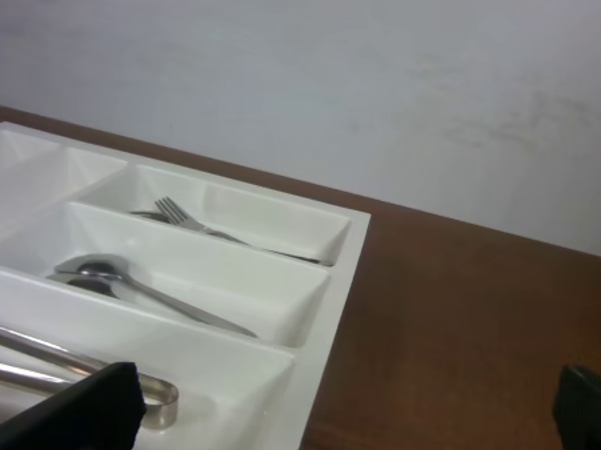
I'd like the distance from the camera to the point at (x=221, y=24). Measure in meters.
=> About 0.585 m from the camera.
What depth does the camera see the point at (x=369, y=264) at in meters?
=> I'd say 0.472 m.
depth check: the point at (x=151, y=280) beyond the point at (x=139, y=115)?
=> no
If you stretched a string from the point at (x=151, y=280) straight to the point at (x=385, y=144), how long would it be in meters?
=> Best guess: 0.356 m.
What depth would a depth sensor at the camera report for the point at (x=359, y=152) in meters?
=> It's roughly 0.609 m from the lens.
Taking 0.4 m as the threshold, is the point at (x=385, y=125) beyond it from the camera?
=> yes
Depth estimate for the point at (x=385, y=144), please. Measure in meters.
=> Its depth is about 0.594 m.
